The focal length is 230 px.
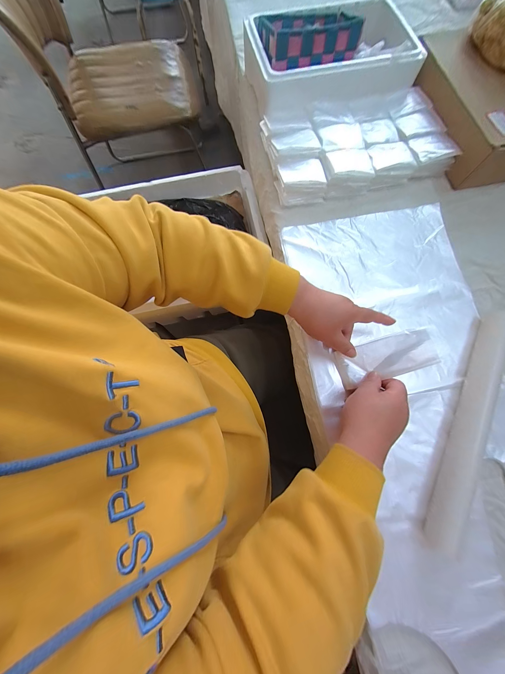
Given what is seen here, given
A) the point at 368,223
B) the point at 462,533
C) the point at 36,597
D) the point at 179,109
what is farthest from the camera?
the point at 179,109

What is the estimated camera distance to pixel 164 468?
19.9 cm

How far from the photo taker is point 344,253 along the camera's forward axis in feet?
1.381

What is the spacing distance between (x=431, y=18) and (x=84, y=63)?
1.055 meters

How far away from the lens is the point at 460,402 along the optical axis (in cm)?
34.8

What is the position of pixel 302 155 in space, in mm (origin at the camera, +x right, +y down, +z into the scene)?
(94, -340, 434)

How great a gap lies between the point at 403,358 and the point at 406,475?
0.172 meters

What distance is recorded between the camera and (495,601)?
295 millimetres

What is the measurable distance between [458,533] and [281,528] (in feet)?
0.874

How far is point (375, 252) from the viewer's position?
0.419 metres

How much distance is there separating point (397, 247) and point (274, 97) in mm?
370

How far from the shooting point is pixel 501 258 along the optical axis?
0.421 metres

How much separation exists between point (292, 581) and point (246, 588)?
4.2 centimetres

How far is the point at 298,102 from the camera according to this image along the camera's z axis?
1.483 ft

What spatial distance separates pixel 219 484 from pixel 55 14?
1.467 metres

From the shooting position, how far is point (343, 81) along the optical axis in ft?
1.438

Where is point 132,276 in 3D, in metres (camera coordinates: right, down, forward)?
(-0.129, -0.065, 0.249)

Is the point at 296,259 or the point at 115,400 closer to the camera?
the point at 115,400

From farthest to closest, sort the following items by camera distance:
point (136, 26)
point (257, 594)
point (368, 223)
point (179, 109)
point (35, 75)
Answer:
point (136, 26)
point (35, 75)
point (179, 109)
point (368, 223)
point (257, 594)

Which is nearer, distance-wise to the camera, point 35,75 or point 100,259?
point 100,259

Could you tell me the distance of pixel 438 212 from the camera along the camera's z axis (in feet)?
1.411

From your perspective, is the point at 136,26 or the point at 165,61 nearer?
the point at 165,61

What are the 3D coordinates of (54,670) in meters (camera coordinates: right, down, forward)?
(-0.092, 0.155, 0.107)
